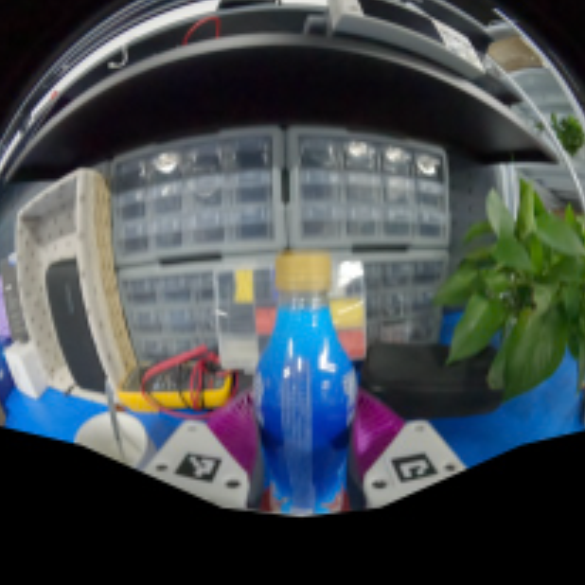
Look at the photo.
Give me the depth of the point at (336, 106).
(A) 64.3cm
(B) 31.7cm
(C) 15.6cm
B
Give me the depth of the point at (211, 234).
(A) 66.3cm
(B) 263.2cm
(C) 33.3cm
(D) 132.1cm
C
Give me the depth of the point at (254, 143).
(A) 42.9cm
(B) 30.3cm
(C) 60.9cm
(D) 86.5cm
B
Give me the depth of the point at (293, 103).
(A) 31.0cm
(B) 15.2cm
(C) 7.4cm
A
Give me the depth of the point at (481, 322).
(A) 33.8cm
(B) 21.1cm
B
